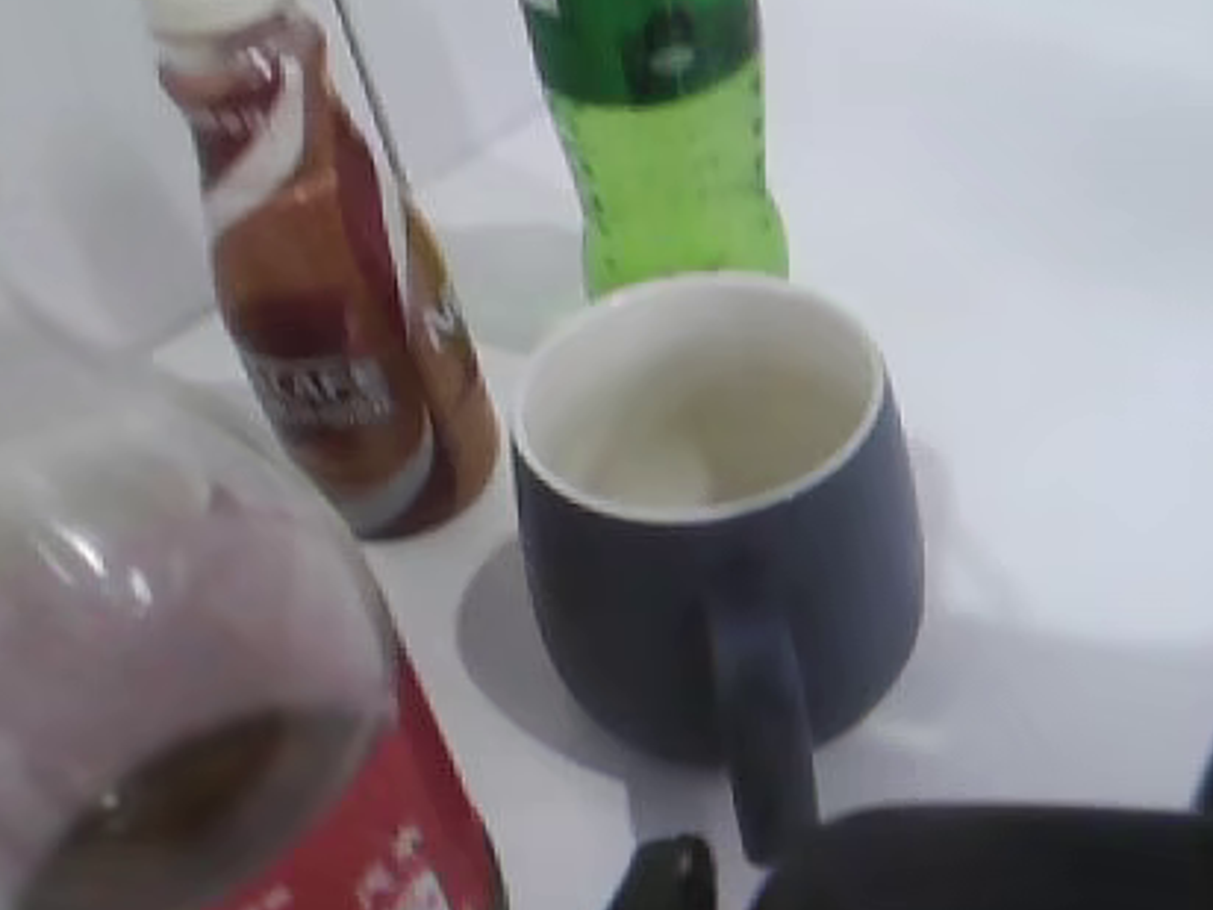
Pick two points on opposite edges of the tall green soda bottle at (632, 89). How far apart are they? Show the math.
True size ≈ 5.9 cm
Opposite edges: (547, 100), (761, 75)
Apparent size = sqrt((761 - 547)^2 + (100 - 75)^2) = 215 px
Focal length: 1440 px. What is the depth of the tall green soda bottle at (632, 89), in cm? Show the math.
Distance from the camera = focal length * true size / apparent size = 1440 * 5.9 / 215 = 39.5 cm
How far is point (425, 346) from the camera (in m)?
0.39
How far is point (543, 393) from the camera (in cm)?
32.6
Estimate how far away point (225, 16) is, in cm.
32.0
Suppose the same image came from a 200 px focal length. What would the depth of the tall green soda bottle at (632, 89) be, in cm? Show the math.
Distance from the camera = focal length * true size / apparent size = 200 * 5.9 / 215 = 5.5 cm
